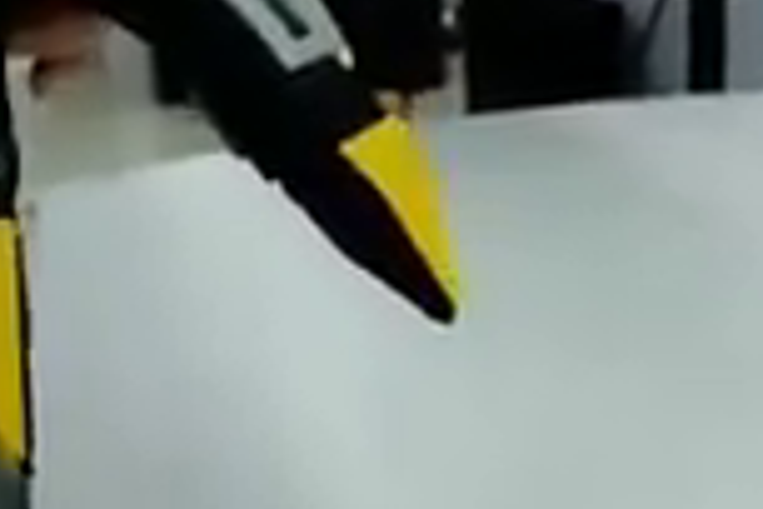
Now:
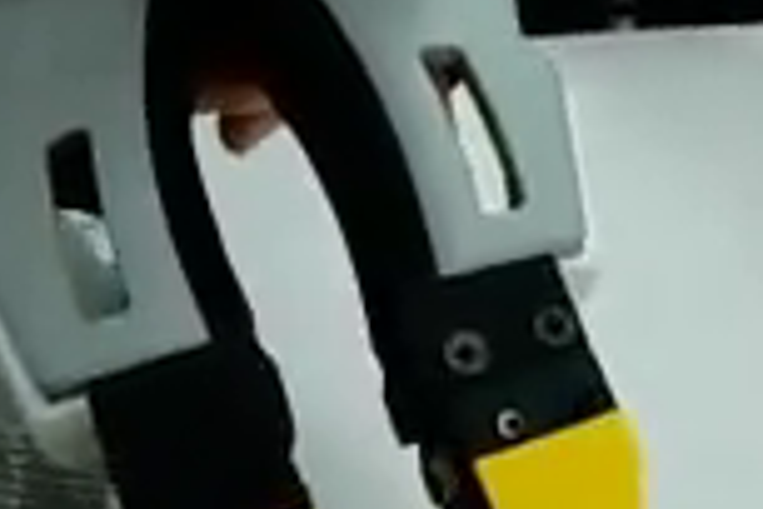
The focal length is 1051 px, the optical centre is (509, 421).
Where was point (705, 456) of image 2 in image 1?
out of view
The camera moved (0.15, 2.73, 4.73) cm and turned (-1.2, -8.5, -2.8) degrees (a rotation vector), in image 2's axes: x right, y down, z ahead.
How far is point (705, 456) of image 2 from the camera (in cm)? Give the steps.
In image 1: out of view, so can't triangulate
Depth by eye: about 22.7 cm
